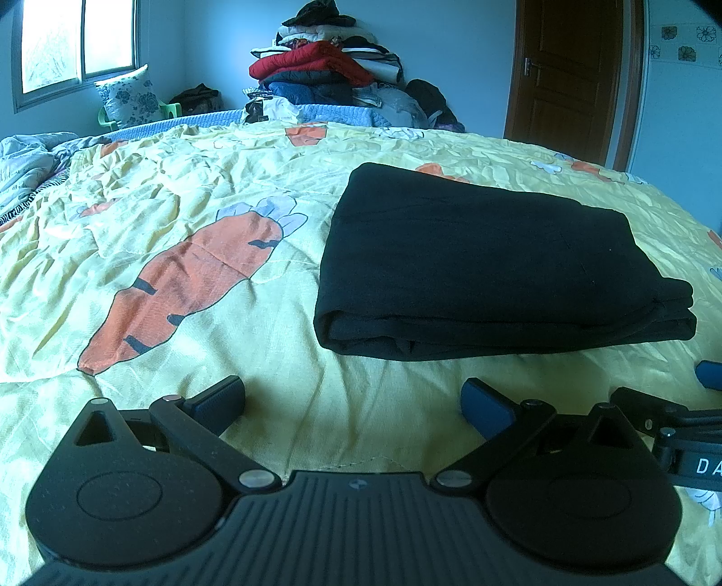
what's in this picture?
a folded black piece of cloth lies on a bed with a pale yellow printed cover, with gripper jaws in the foreground.

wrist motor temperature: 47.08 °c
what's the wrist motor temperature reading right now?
47.08 °c

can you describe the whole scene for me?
it's a bedroom with light blue walls, seen across a bed with a pale yellow cover that has orange carrot shapes on it. a folded black cloth sits on the bed in front of a dark gripper. behind the bed there's a tall pile of clothes and fabric, a window on the left and a brown door on the right.

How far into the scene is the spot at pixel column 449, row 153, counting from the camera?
~19.7 in

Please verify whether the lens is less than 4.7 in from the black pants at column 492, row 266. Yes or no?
no

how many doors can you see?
just one

